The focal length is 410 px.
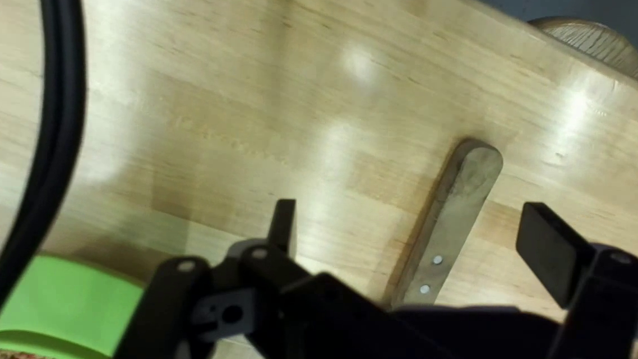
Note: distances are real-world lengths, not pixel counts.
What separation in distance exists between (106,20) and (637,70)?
74.5cm

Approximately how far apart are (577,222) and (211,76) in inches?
9.81

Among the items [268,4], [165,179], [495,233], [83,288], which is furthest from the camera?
[495,233]

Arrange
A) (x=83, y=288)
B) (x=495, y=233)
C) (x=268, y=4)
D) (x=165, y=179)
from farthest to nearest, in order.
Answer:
1. (x=495, y=233)
2. (x=165, y=179)
3. (x=268, y=4)
4. (x=83, y=288)

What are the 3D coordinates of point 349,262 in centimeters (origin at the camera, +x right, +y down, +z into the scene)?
(2.0, 5.4, 26.7)

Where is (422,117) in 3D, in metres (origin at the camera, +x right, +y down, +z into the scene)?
(0.061, -0.036, 0.236)

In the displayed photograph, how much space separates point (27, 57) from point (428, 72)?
0.208 meters

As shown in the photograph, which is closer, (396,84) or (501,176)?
(396,84)

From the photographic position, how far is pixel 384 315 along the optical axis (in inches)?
3.34

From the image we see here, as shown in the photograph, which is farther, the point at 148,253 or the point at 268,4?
the point at 148,253

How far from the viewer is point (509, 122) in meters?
0.241

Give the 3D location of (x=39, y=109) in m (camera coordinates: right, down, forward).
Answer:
(-0.146, -0.037, 0.221)

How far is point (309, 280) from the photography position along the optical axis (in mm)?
96

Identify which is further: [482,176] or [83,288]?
[482,176]

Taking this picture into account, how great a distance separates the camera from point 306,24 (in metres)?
0.215

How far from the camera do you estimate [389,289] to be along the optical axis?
0.278 m

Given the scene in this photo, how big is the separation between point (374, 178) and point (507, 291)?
0.131 meters

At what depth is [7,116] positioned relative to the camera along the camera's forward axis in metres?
0.221

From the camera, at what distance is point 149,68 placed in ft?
0.712

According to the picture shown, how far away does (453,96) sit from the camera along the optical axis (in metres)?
0.233

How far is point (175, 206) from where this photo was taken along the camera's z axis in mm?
246

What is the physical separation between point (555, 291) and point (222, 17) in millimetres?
191

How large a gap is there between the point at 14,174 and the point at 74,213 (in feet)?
0.117
